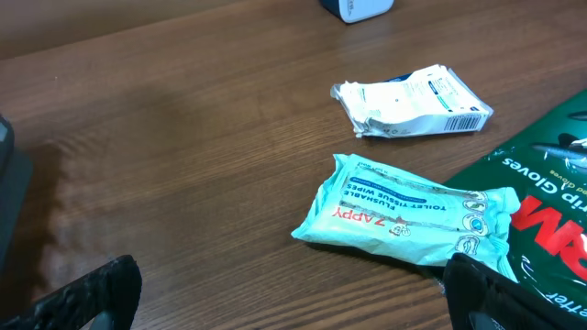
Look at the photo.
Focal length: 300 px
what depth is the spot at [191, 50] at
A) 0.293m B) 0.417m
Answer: B
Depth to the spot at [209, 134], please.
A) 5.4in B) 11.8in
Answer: B
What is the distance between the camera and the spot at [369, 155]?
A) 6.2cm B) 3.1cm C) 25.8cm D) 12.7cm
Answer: C
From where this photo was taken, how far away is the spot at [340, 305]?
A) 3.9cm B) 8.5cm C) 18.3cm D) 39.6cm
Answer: C
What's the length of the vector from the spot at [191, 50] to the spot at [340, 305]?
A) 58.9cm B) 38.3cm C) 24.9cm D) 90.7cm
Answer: B
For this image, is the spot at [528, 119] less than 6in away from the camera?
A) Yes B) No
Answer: B
